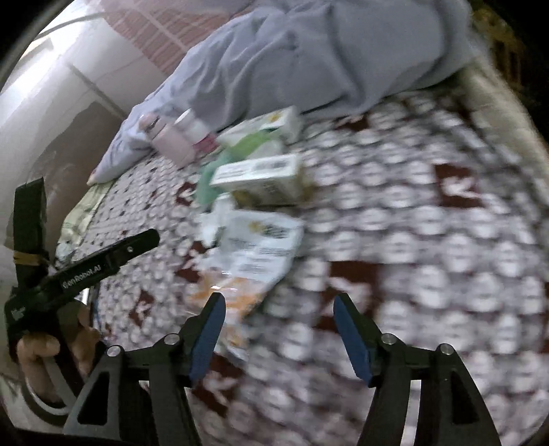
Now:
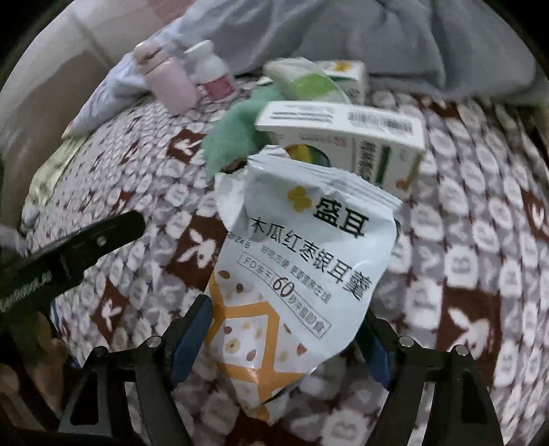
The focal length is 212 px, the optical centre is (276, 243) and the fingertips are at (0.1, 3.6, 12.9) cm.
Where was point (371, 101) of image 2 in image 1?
[302, 136]
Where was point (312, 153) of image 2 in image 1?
[244, 193]
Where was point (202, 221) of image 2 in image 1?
[197, 243]
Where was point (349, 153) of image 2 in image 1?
[259, 189]
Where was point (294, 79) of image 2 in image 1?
[235, 144]
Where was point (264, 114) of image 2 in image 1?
[215, 176]
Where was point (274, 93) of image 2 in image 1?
[227, 154]
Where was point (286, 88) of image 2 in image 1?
[232, 151]
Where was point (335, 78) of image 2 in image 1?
[269, 129]
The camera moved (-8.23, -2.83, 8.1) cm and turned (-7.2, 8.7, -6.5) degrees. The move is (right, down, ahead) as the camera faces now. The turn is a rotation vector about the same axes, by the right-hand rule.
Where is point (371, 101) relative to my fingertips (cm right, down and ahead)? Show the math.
Same point in image 1: (302, 136)
Lens distortion: too large to triangulate
Depth by eye ≈ 16.5 cm
Right of the camera ≈ 9.8 cm
Down from the camera ≈ -14.6 cm
From the fingertips = (right, down, depth) - fingertips = (9.8, -14.6, 16.5) - (0.1, 3.6, 12.9) = (9.7, -18.2, 3.6) cm
Would the fingertips close on that exact spot? no
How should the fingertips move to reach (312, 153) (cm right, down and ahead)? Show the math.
Same point in image 1: (244, 193)
Lens distortion: small
With the camera's turn undone = (244, 193) rotated by (7.2, -8.7, 6.5) degrees = (216, 156)
Shift in x = 216 - 312 = -96 px
Pixels from centre = 216 - 276 = -60 px
Depth = (focal length * move right - pixels from centre * move ahead) / shift = (212 * (-8.23) - (-60) * 8.1) / (-96) = (-1744.76 - (-486)) / (-96) = -1258.76 / (-96) = 13.1 cm
Right of the camera ≈ 2.4 cm
Down from the camera ≈ -5.9 cm
From the fingertips = (right, down, depth) - fingertips = (2.4, -5.9, 13.1) - (0.1, 3.6, 12.9) = (2.3, -9.5, 0.2) cm
Would the fingertips close on that exact spot? no
